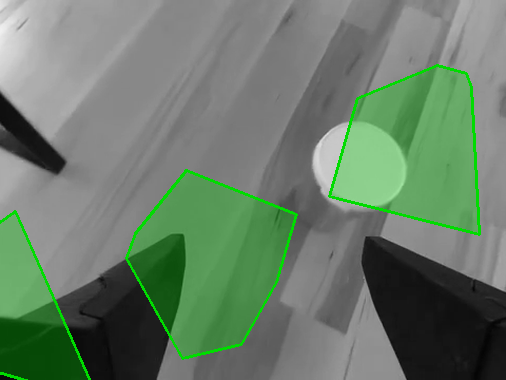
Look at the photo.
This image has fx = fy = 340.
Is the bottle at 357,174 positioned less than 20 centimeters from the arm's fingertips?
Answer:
Yes.
